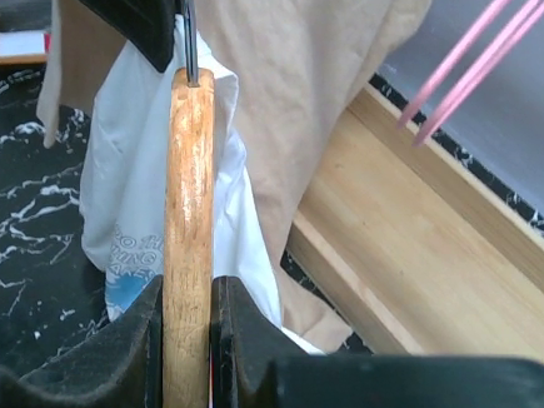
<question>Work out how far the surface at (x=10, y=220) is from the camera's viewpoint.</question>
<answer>That's 52.7 cm.</answer>
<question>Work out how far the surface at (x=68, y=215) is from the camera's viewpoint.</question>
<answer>That's 54.4 cm.</answer>
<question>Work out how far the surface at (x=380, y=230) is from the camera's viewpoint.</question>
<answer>That's 61.0 cm.</answer>
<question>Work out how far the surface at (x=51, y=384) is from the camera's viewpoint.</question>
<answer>That's 3.7 cm.</answer>
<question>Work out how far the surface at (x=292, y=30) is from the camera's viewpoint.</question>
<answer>That's 45.2 cm.</answer>
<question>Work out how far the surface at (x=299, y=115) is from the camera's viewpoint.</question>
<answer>That's 48.5 cm.</answer>
